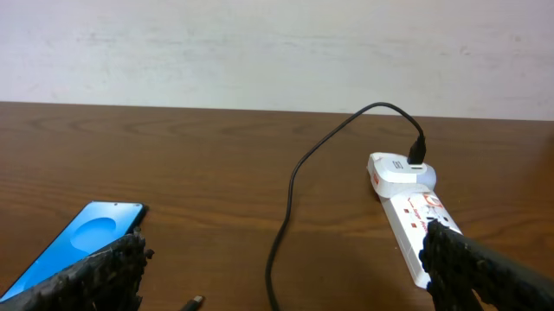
### what's the side-to-side gap from the fingers to the phone
left by 19 centimetres

### How far in front of the tool tip does the phone sit along the tool axis, ignoring sideways offset?
roughly 19 centimetres

